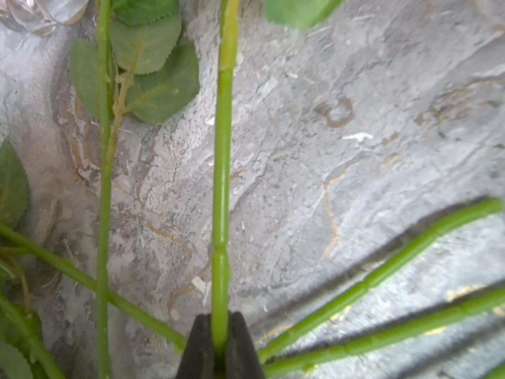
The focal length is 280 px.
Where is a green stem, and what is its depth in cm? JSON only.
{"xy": [491, 205], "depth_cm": 11.5}
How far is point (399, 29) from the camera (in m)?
0.126
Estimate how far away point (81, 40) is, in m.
0.153
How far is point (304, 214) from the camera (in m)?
0.130
